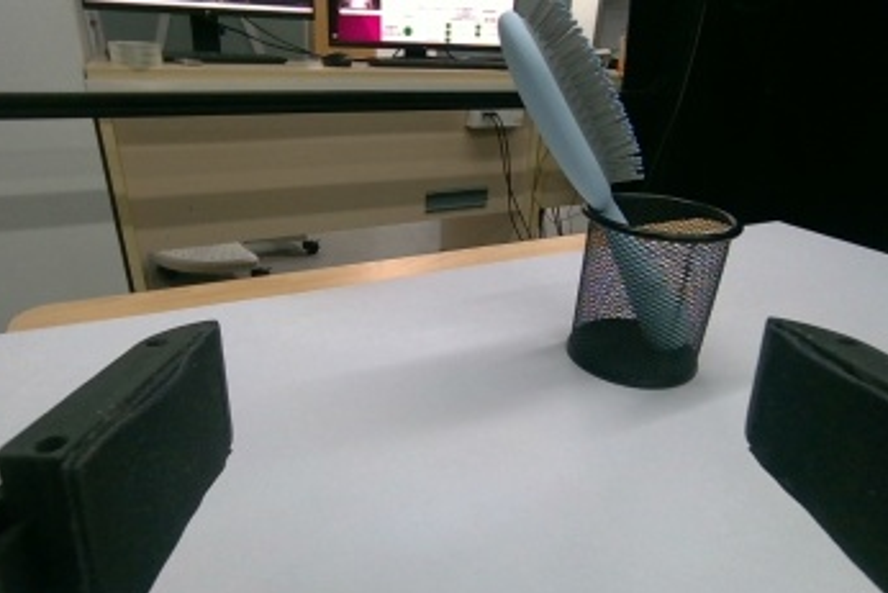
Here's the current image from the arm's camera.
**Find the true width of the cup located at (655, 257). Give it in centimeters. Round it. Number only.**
7

